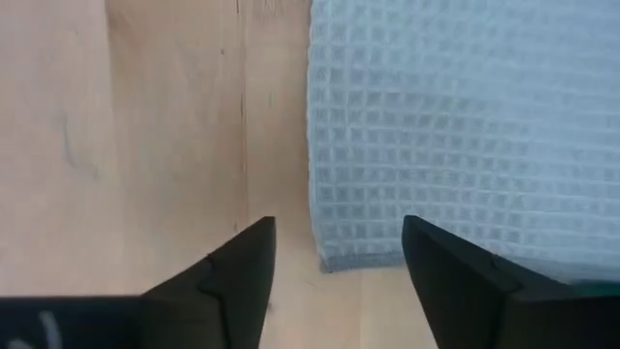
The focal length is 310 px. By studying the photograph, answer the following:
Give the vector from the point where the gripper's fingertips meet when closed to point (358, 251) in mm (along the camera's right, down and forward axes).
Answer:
(9, 11, 19)

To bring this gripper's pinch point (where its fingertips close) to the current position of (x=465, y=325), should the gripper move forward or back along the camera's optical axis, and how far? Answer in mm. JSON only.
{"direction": "back", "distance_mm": 39}

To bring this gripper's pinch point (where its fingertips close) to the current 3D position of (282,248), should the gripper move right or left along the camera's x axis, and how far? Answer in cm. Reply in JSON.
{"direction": "left", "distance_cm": 2.3}

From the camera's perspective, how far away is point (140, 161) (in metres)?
0.12

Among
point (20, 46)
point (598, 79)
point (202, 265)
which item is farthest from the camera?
point (598, 79)

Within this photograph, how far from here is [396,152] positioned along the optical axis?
0.12 metres

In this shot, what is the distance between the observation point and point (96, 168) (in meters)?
0.12

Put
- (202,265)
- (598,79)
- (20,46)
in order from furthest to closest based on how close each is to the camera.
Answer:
(598,79)
(20,46)
(202,265)

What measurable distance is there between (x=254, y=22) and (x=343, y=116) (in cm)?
4.7

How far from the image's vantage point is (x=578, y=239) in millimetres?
137

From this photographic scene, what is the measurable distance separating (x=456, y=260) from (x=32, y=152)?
145mm

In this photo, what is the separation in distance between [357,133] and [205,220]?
0.07 metres

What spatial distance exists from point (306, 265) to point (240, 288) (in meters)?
0.06

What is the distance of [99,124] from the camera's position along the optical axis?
0.374ft

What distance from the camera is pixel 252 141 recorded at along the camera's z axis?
0.12 meters

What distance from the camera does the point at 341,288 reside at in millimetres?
135

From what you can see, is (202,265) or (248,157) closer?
(202,265)

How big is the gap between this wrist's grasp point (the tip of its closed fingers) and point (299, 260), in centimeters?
3.0

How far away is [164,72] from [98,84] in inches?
0.93

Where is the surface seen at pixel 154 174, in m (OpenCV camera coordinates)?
(-0.060, -0.001, 0.119)

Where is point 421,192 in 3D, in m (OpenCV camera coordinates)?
(0.045, 0.006, 0.128)

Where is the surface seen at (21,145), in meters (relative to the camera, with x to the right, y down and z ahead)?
(-0.105, -0.011, 0.112)

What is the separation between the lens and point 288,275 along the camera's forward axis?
5.17 inches

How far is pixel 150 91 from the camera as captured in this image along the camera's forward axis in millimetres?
114

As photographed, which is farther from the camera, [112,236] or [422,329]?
[422,329]

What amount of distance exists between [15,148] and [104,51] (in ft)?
0.16

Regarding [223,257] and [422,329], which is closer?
[223,257]
